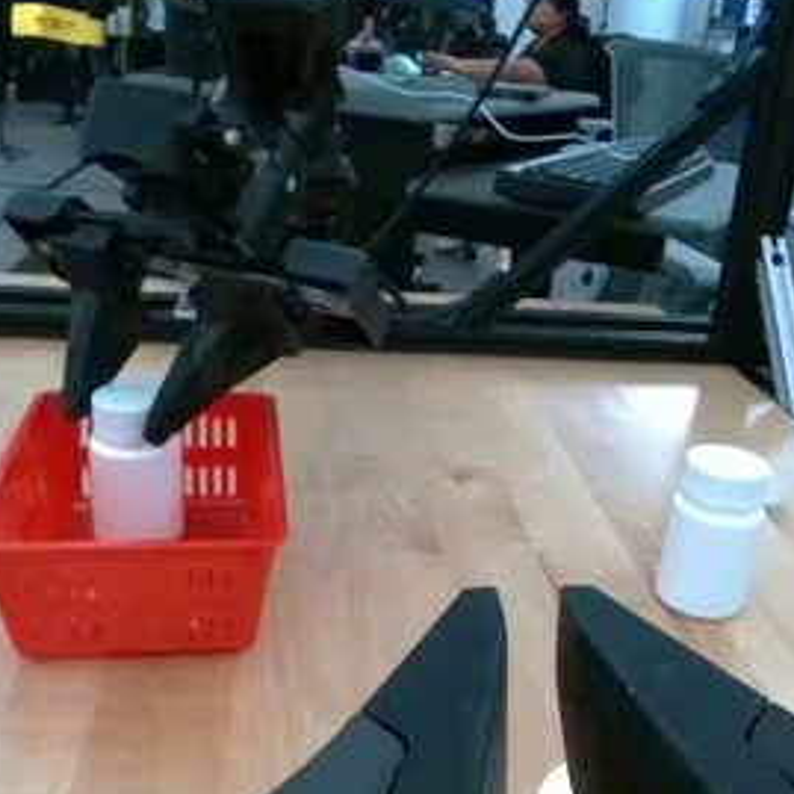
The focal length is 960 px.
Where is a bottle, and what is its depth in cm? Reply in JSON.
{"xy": [709, 553], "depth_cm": 41.6}
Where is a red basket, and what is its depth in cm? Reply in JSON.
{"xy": [101, 600], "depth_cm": 35.3}
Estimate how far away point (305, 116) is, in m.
0.43
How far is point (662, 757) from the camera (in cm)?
7.0
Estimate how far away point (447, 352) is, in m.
0.75
